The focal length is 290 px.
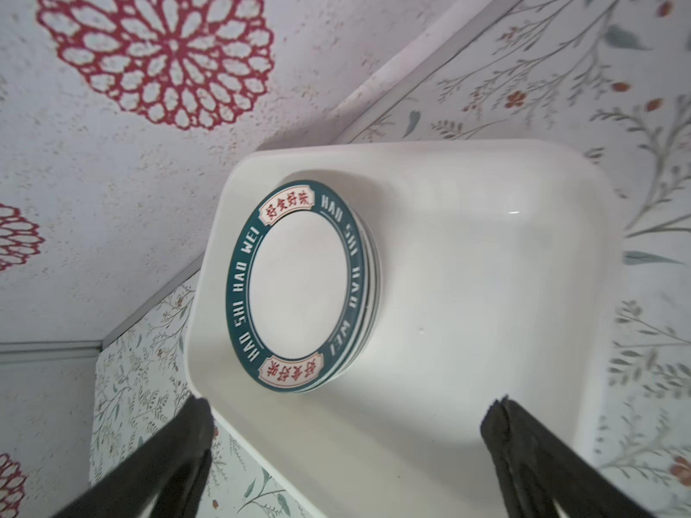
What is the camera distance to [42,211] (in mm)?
369

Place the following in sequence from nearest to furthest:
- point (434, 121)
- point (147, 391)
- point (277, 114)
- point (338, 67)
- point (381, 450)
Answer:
point (381, 450) < point (434, 121) < point (338, 67) < point (277, 114) < point (147, 391)

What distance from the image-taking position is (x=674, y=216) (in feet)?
0.552

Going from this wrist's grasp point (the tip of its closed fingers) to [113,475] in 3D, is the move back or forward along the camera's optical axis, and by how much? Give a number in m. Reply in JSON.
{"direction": "back", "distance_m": 0.029}

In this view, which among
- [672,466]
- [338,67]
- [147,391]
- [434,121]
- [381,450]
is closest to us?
[672,466]

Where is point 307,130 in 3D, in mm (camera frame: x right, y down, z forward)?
(-48, -155, 372)

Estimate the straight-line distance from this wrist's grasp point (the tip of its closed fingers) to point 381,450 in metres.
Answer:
0.189

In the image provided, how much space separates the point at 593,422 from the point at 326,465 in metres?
0.195

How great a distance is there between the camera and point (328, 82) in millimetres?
324

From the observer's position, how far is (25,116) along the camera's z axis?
27.5 cm

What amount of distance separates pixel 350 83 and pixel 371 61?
31 millimetres

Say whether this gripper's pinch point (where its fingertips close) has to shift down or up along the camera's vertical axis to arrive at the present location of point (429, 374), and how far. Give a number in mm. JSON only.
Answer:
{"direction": "down", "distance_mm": 40}

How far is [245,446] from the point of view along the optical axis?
25.3cm

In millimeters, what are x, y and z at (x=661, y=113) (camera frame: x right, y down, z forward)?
(205, -88, 178)

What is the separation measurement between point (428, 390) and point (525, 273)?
0.115m

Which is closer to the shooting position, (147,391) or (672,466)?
(672,466)

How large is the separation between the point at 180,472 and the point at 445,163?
0.206 meters

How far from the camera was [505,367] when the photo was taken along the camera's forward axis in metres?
0.209

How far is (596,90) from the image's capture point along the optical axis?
0.201m

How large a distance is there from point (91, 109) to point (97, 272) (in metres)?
0.320

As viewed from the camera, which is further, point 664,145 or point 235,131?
point 235,131

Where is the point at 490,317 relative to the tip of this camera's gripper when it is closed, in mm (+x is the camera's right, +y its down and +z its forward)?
(107, -7, 123)

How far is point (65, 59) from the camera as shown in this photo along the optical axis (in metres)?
0.247

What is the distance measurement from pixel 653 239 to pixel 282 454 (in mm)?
303

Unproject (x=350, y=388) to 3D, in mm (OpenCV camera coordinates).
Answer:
(5, 116, 282)

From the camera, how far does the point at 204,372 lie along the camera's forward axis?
33.3cm

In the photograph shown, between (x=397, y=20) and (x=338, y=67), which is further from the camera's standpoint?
(x=338, y=67)
